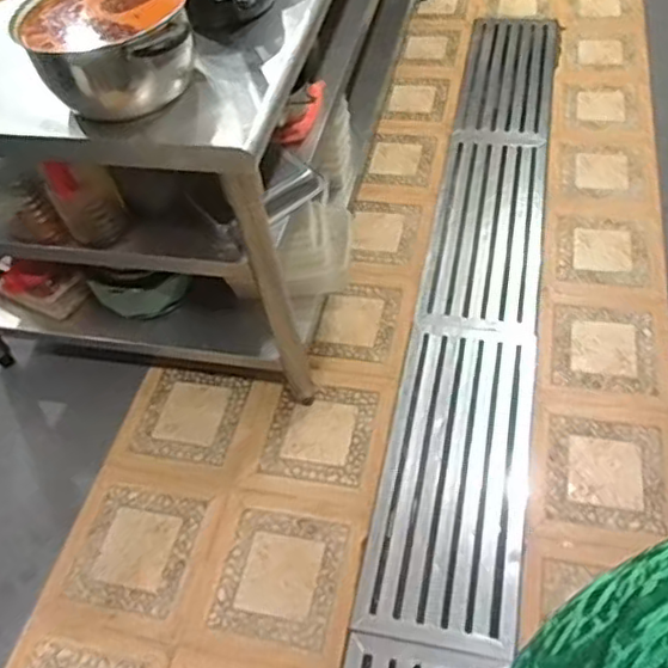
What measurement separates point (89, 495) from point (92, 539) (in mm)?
97

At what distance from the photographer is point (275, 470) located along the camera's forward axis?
153.7cm

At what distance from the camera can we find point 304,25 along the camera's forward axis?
3.756 feet

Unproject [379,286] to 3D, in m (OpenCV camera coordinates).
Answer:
(0.116, -0.124, 1.775)

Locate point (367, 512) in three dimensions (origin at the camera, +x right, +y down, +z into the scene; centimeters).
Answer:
(7.0, 34.0, 146.6)

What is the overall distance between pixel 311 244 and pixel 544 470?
0.648 meters

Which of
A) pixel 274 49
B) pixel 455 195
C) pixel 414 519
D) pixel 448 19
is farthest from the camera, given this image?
pixel 448 19

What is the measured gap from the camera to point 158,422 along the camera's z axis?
5.393ft

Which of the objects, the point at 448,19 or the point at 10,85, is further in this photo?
the point at 448,19

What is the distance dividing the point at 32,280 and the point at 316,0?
2.704ft

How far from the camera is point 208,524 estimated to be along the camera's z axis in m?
1.493

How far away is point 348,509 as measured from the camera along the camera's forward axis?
4.808 feet

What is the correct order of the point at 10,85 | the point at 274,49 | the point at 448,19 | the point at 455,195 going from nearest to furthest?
the point at 274,49 → the point at 10,85 → the point at 455,195 → the point at 448,19

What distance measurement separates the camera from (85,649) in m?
1.391

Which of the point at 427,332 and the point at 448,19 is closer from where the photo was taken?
the point at 427,332

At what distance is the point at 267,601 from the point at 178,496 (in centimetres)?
29.1

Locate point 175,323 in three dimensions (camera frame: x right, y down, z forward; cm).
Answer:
(-34.2, -3.1, 159.5)

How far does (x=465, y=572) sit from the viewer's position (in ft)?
4.505

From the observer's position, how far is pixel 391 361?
1.637m

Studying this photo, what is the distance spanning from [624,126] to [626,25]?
47.4cm

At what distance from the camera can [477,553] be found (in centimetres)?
138.7

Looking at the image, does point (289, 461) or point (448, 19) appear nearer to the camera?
point (289, 461)

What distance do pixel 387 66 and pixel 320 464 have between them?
4.091 feet
